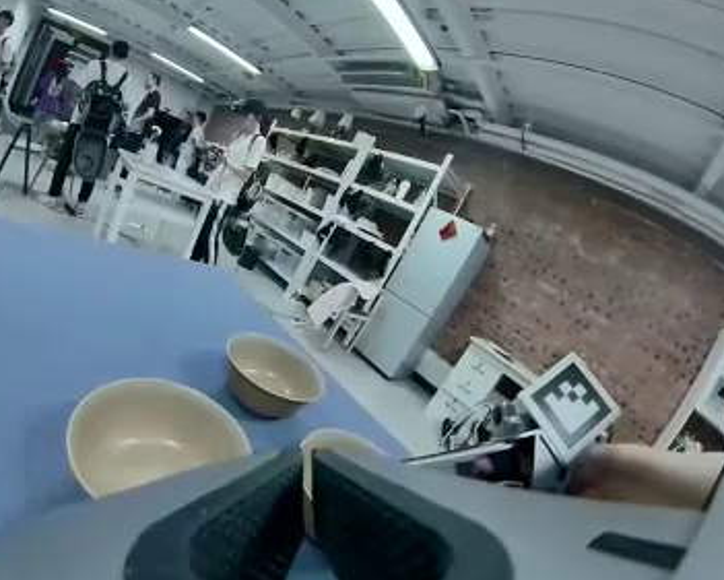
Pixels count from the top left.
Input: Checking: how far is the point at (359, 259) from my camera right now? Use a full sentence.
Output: The depth of the point at (359, 259) is 11.2 feet.
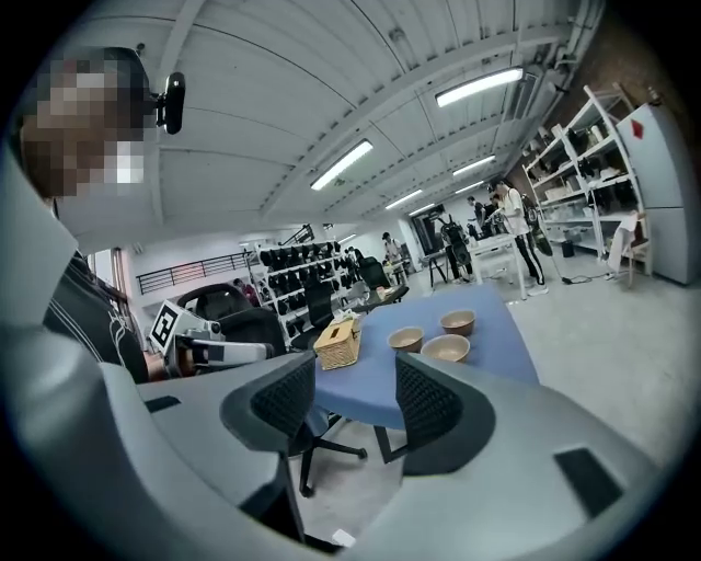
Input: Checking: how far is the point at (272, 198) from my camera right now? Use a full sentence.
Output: The depth of the point at (272, 198) is 9.5 feet.
